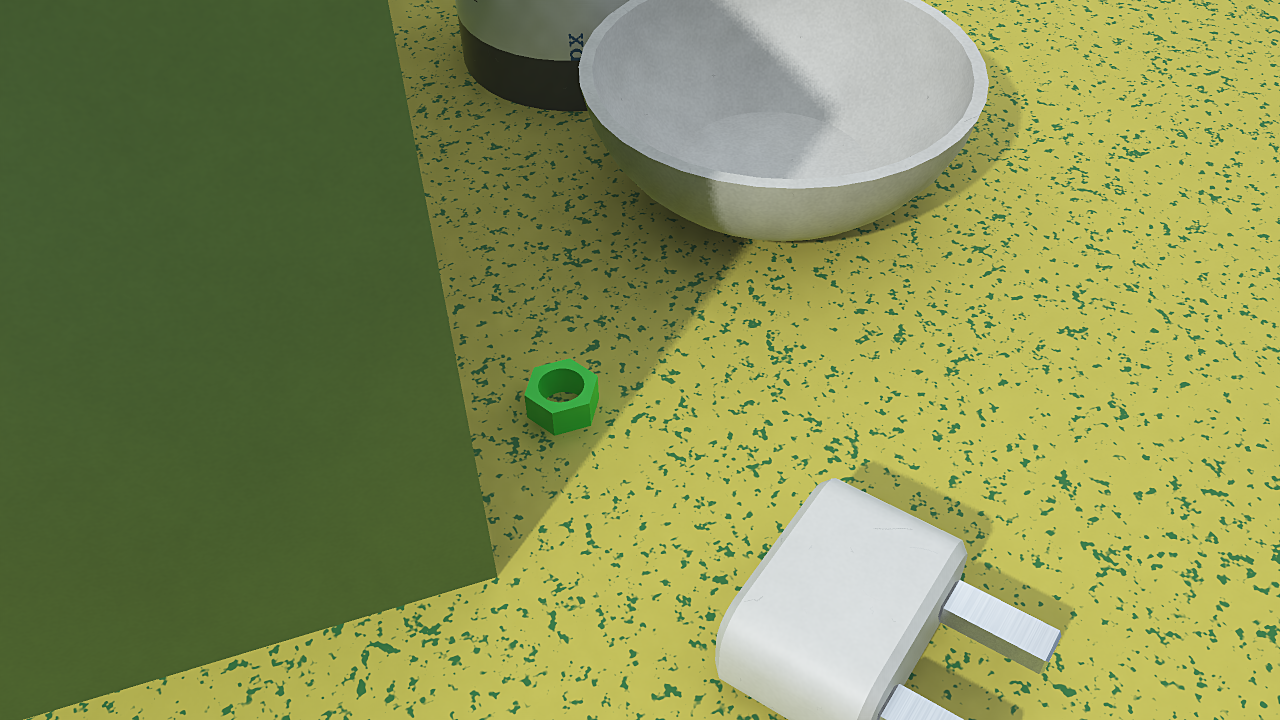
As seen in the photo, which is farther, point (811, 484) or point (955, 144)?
point (955, 144)

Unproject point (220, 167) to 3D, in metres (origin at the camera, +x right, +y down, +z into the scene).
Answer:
(-0.047, -0.022, 0.130)

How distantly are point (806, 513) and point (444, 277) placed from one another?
109 millimetres

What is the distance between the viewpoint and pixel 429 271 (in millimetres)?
150

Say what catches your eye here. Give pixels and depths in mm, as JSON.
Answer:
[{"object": "bowl", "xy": [782, 108], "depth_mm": 292}, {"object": "nut", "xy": [559, 382], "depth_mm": 229}]

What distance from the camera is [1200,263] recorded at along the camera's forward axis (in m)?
0.255

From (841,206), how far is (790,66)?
0.249 feet

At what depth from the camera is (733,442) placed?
221mm

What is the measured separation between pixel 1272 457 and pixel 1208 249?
2.38 inches

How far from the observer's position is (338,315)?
0.150 meters

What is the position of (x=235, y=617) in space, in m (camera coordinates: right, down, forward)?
(-0.065, 0.041, 0.184)

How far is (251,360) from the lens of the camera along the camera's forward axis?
0.150 metres

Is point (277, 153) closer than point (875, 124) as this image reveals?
Yes

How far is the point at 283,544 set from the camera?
0.176 meters

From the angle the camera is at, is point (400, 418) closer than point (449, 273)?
Yes

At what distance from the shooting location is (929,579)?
17.6cm

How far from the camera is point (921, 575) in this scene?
0.579 ft

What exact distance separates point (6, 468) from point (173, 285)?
0.036m
